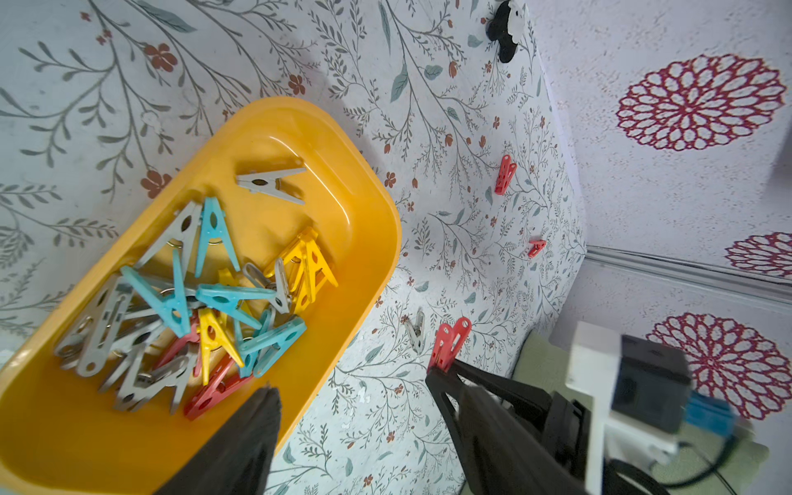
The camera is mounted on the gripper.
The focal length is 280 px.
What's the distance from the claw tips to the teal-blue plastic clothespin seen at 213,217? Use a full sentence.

The Euclidean distance from the gripper fingertips to the teal-blue plastic clothespin seen at 213,217 is 176 mm.

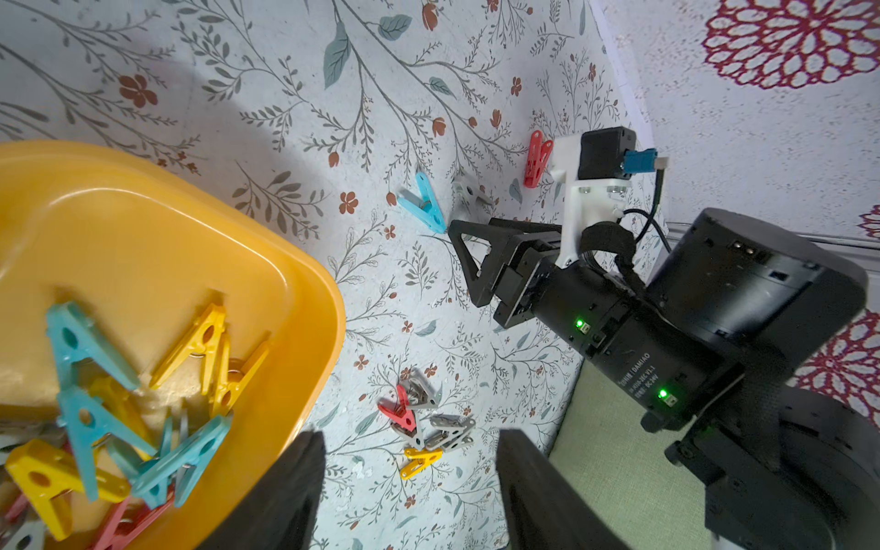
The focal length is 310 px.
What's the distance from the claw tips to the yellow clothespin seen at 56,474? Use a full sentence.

The Euclidean distance from the gripper fingertips to the yellow clothespin seen at 56,474 is 199 mm.

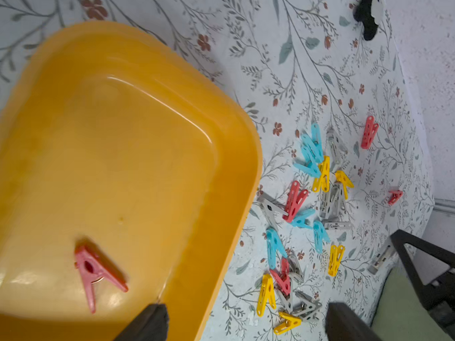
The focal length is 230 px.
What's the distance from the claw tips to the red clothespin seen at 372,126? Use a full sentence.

The Euclidean distance from the gripper fingertips to the red clothespin seen at 372,126 is 438 mm.

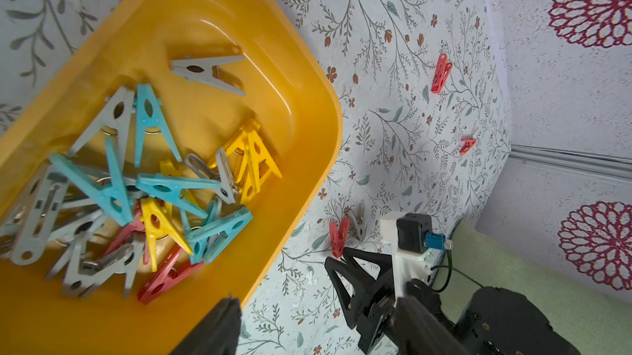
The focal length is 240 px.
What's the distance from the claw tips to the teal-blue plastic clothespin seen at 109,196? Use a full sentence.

The Euclidean distance from the gripper fingertips to the teal-blue plastic clothespin seen at 109,196 is 157 mm.

